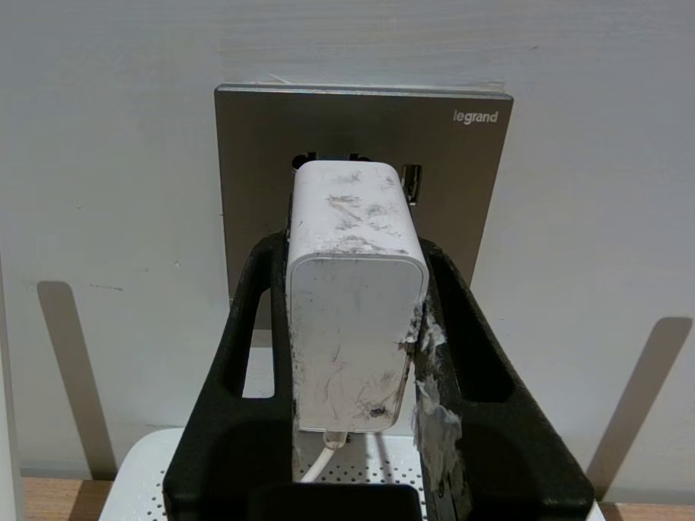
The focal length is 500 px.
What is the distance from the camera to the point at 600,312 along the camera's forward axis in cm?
20.7

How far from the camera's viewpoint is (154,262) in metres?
0.186

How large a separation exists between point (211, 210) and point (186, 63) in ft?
0.163

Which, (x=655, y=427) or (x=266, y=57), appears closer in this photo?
(x=266, y=57)

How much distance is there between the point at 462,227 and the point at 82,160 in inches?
5.29

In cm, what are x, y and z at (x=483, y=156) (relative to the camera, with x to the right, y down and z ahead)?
(4.4, -3.4, 16.6)

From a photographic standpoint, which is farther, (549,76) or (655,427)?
(655,427)

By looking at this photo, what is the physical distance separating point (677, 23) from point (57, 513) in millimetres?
316

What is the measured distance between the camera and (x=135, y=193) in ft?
0.566

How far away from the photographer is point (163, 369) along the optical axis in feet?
0.694

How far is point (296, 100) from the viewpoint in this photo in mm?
152

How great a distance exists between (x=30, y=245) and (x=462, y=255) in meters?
0.162

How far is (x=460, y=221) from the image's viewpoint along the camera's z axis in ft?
0.579

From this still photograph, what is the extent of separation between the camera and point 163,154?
6.56 inches

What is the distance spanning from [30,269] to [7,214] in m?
0.024

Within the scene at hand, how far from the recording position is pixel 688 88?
168mm

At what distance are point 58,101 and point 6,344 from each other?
0.080m

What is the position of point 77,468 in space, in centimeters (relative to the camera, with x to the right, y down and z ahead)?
(-13.8, 10.7, 24.0)

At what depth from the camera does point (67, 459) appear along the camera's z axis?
9.32 inches

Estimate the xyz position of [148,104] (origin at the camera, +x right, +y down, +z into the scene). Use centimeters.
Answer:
(-6.5, -5.1, 15.9)
